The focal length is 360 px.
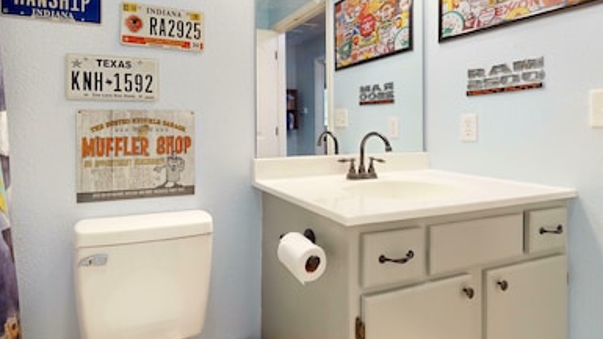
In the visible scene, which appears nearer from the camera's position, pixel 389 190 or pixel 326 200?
pixel 326 200

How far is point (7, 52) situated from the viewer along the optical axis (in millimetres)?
876

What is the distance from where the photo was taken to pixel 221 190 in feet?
4.27

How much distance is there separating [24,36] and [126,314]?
881 millimetres

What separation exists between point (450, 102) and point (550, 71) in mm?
376

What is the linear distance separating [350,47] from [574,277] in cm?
108

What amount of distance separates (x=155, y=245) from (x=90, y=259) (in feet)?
0.60

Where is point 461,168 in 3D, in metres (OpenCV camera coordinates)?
(0.63, -0.02, 1.67)

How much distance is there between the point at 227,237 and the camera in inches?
53.0

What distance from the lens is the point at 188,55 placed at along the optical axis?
3.84ft

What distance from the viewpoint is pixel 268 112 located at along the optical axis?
137 cm

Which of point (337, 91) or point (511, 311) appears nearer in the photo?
point (511, 311)

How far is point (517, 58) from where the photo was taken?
4.69 ft

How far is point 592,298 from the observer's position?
137 centimetres

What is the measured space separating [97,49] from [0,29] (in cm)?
27

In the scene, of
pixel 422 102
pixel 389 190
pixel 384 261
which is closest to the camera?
pixel 384 261

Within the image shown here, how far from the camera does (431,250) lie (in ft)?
3.59

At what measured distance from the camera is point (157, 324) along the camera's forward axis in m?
1.06

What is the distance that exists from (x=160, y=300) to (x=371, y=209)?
26.1 inches

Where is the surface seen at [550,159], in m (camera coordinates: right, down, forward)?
(0.80, -0.05, 1.40)

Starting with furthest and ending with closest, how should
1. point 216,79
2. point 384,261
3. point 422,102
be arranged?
point 422,102
point 216,79
point 384,261

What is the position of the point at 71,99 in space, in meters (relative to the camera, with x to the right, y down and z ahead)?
(-0.73, -0.22, 0.99)

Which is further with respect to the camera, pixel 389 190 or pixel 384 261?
pixel 389 190
